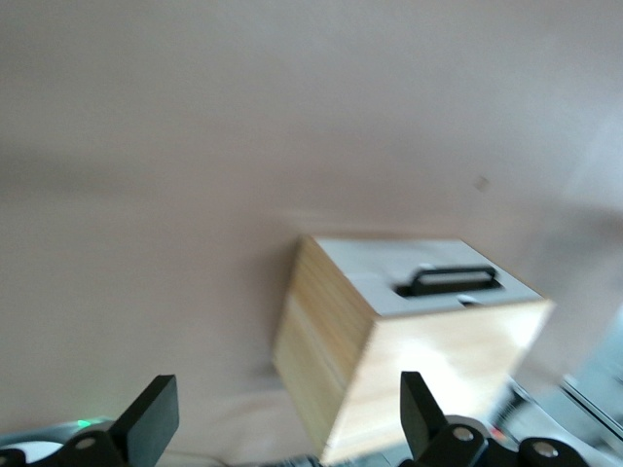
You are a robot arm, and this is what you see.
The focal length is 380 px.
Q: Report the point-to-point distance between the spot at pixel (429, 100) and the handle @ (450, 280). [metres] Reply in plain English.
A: The direct distance between the spot at pixel (429, 100) and the handle @ (450, 280) works out to 0.262 m.
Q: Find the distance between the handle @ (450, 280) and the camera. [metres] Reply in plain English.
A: The z-distance from the camera to the handle @ (450, 280) is 0.519 m.
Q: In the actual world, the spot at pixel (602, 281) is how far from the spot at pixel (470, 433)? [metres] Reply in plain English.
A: The distance of the spot at pixel (602, 281) from the spot at pixel (470, 433) is about 1.343 m.
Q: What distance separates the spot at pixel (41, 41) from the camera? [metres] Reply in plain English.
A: The spot at pixel (41, 41) is at a depth of 0.343 m.
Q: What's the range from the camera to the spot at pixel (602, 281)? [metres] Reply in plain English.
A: Relative to the camera, the spot at pixel (602, 281) sits at a depth of 1.147 m.
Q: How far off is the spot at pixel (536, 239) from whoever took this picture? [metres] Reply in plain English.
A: The distance from the camera to the spot at pixel (536, 239) is 0.860 m.
